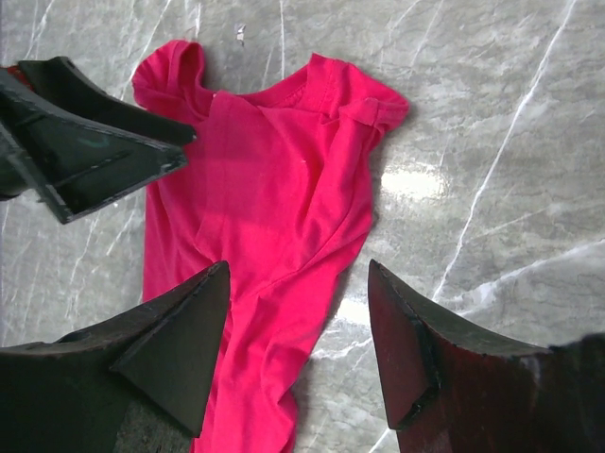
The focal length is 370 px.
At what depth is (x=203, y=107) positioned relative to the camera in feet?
1.116

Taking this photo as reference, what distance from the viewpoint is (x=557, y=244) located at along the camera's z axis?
0.219 meters

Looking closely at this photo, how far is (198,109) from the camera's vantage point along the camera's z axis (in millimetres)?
344

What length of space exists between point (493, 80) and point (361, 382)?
9.25 inches

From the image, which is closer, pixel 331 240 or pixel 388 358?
pixel 388 358

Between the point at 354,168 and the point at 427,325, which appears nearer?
the point at 427,325

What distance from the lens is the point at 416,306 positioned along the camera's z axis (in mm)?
96

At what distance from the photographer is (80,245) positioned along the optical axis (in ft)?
1.614

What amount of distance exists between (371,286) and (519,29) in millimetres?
196

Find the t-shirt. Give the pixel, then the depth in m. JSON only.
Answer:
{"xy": [265, 190], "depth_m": 0.306}

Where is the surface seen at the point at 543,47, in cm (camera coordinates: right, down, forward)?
(13.8, -10.5, 21.7)

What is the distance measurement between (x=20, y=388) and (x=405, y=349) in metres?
0.072

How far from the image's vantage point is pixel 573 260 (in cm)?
21.6

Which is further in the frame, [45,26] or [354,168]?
[45,26]

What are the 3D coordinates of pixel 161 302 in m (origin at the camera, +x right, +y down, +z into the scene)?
(-0.040, 0.021, 0.100)

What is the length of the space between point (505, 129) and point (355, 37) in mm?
128

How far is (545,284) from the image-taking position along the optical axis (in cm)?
22.4

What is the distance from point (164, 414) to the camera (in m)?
0.084
